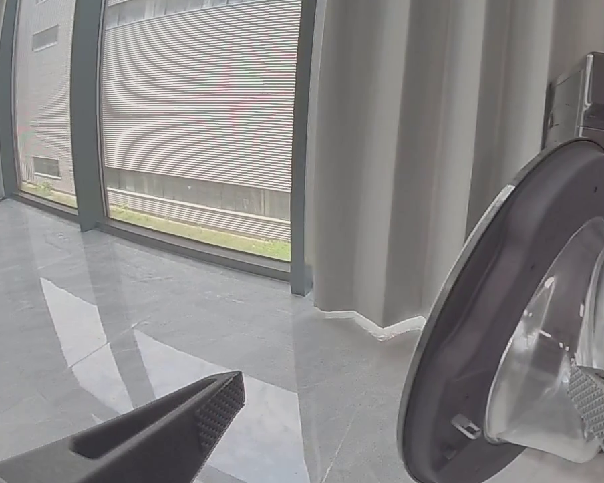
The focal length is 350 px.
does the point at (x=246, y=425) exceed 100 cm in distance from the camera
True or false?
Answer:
False
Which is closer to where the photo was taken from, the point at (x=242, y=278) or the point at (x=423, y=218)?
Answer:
The point at (x=423, y=218)
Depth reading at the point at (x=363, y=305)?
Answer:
116.2 cm
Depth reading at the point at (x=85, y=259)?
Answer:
164.8 cm
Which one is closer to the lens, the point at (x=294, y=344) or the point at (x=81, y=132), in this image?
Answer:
The point at (x=294, y=344)
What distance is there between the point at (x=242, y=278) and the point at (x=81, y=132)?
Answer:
125.5 cm
